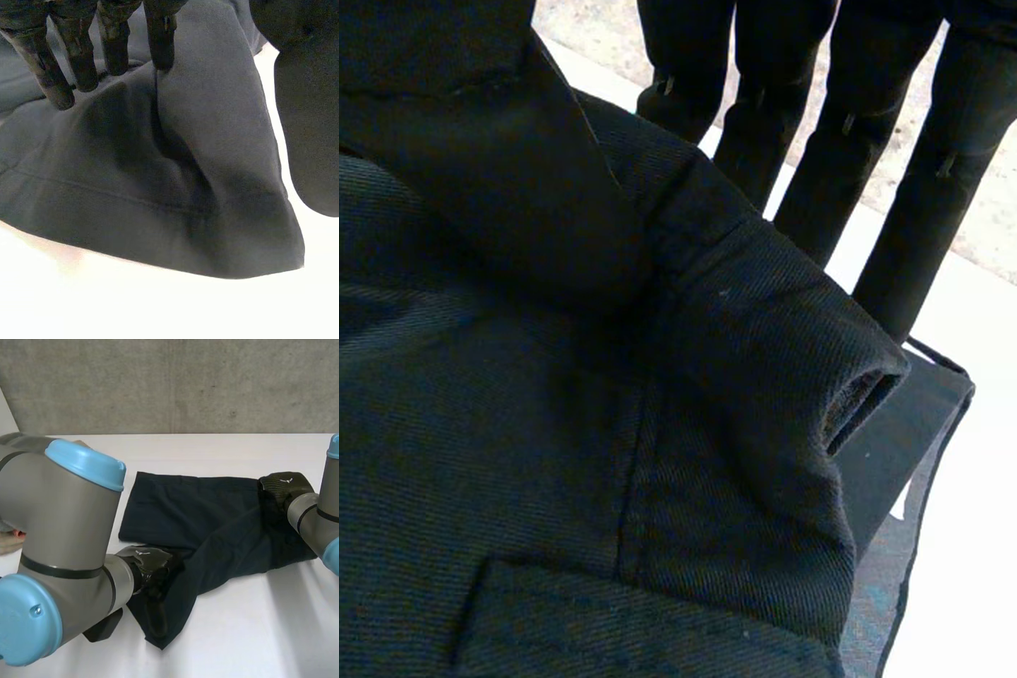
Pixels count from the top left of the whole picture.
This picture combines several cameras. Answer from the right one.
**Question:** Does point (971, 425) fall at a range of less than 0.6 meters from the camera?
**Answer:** Yep

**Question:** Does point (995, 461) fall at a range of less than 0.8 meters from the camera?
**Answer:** Yep

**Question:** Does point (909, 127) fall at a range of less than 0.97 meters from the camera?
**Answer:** Yep

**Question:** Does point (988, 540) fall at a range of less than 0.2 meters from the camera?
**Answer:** Nope

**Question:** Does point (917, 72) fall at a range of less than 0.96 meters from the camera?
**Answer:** Yep

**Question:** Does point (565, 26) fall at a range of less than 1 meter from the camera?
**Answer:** Yep

